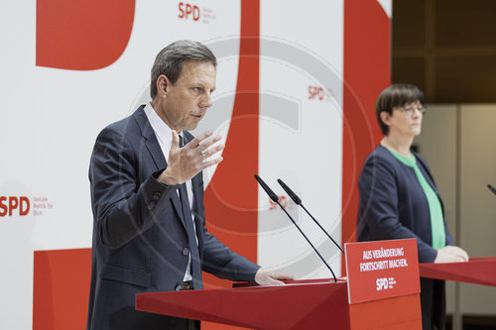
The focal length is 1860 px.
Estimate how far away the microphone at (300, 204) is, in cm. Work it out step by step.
Edge pixels: (277, 179), (344, 251)
Actual size across the line of sight ≈ 25.9 cm
Apparent size = sqrt((344 - 277)^2 + (251 - 179)^2) = 98 px
Depth = focal length * actual size / apparent size = 1860 * 25.9 / 98 = 491.6 cm
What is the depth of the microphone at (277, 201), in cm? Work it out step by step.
Edge pixels: (256, 174), (336, 282)
Actual size across the line of sight ≈ 35.0 cm
Apparent size = sqrt((336 - 256)^2 + (282 - 174)^2) = 134 px
Depth = focal length * actual size / apparent size = 1860 * 35.0 / 134 = 485.8 cm
